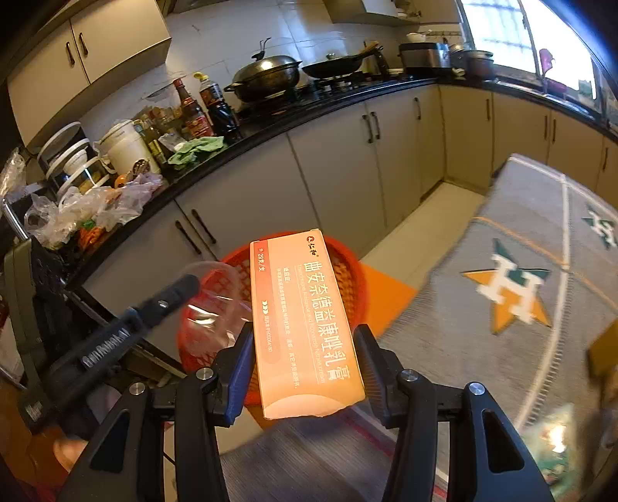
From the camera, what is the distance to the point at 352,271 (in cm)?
21.8

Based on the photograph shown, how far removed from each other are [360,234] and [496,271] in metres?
0.94

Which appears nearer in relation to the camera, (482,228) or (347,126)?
(482,228)

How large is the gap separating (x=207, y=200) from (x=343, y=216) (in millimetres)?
566

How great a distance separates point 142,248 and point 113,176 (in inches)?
17.34

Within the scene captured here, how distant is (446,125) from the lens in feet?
3.63

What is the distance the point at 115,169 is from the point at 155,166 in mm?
170

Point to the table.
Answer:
[513, 293]

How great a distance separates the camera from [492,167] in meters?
1.03

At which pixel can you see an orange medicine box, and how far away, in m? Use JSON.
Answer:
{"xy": [301, 313], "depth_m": 0.114}

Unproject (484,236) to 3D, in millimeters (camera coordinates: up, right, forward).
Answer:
(32, 191, 197)

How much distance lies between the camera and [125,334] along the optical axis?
9.2cm

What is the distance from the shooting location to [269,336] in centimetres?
10.7

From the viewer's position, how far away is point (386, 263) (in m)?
1.14

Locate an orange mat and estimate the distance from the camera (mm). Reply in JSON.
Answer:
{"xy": [386, 293], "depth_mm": 399}

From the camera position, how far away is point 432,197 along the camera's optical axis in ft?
4.48

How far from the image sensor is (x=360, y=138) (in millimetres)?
825

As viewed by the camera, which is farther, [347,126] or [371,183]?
[371,183]

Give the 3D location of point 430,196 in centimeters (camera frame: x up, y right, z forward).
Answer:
(47.2, 84.4, 137.9)

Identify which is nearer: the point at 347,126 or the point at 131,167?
the point at 131,167
